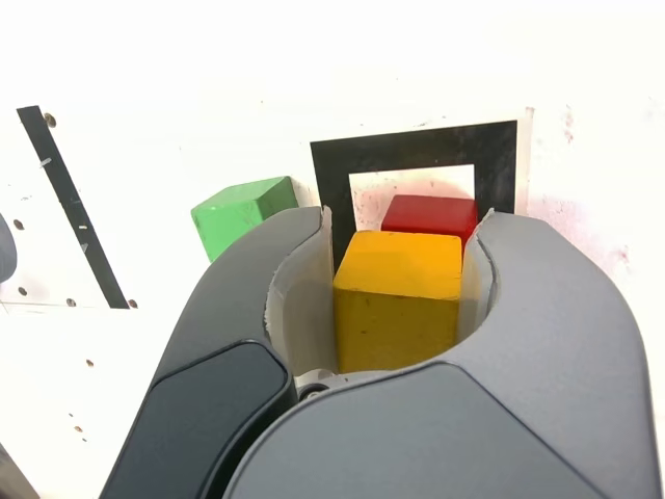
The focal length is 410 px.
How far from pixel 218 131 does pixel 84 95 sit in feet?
0.289

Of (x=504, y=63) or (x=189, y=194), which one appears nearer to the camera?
(x=504, y=63)

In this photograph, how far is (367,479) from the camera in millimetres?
50

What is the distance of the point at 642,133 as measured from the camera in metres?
0.166

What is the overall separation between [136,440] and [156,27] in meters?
0.211

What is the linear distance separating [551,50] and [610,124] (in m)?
0.040

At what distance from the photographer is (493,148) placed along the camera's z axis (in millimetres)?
186

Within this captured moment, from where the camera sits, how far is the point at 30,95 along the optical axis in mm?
246

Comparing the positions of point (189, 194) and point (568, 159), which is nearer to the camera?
point (568, 159)

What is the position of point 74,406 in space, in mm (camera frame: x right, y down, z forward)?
(-258, 158, 405)

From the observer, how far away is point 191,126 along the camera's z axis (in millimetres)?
225

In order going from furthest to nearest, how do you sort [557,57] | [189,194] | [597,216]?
[189,194], [597,216], [557,57]

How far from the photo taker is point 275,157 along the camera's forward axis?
0.717 feet

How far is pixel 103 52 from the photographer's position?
220 millimetres

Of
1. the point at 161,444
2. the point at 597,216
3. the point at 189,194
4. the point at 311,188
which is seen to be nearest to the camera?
the point at 161,444

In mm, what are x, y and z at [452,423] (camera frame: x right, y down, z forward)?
(17, 23, 55)

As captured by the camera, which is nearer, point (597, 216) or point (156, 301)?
point (597, 216)

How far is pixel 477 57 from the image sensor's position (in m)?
0.172

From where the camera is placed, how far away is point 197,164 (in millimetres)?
235

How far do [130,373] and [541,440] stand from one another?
1.206 feet

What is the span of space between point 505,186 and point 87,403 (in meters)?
0.421

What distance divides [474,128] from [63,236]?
0.940ft

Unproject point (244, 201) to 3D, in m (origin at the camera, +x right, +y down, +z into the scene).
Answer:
(-0.040, -0.023, 0.191)
